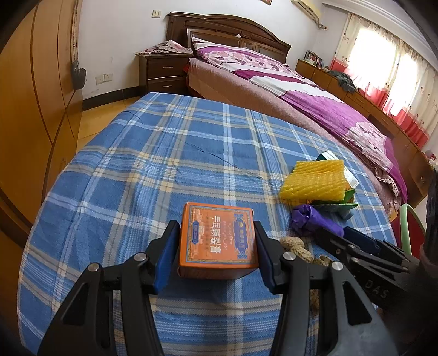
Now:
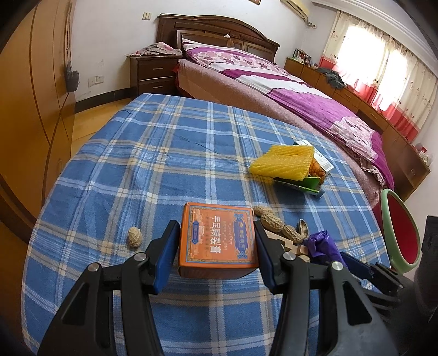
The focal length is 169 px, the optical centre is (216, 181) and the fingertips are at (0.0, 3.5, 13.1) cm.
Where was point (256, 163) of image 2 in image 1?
[286, 184]
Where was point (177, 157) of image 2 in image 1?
[189, 172]
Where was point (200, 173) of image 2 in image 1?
[217, 194]
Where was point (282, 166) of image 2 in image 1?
[319, 186]
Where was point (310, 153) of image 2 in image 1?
[342, 168]
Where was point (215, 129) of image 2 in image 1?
[232, 137]
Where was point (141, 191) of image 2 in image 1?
[144, 219]
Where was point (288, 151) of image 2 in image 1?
[319, 168]
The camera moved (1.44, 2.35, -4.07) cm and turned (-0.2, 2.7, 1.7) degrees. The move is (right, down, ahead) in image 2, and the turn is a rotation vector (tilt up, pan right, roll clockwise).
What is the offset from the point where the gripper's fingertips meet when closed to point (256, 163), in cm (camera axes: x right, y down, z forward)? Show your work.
Match in image 1: (286, 184)
Lens distortion: too large to triangulate
Depth ≈ 23.1 cm
Right of the camera = (x − centre x) × depth / focal length = (256 − 216) × 23.1 / 169 = 5.5 cm
Down from the camera = (y − centre y) × depth / focal length = (163 − 181) × 23.1 / 169 = -2.5 cm
From the fingertips = (right, down, depth) − fingertips = (5.5, -2.5, 23.1) − (0.0, 3.5, 13.1) = (5.5, -6.0, 10.0) cm
Between the fingers? no
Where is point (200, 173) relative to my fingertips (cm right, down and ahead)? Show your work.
Match in image 1: (217, 194)
Lens distortion: small
With the camera's turn undone = (217, 194) rotated by (0.2, -2.7, -1.7) degrees = (209, 193)
Disparity in y = 193 − 173 = 20 px
Pixels from centre = 193 − 181 = 12 px
Depth = (focal length × move down − pixels from centre × move ahead) / disparity = (169 × 2.35 − 12 × (-4.07)) / 20 = (397.15 − (-48.84)) / 20 = 445.99 / 20 = 22.3 cm
Right of the camera = (x − centre x) × depth / focal length = (200 − 216) × 22.3 / 169 = -2.1 cm
Down from the camera = (y − centre y) × depth / focal length = (173 − 181) × 22.3 / 169 = -1.1 cm
From the fingertips = (right, down, depth) − fingertips = (-2.1, -1.1, 22.3) − (0.0, 3.5, 13.1) = (-2.1, -4.6, 9.2) cm
Between the fingers? no
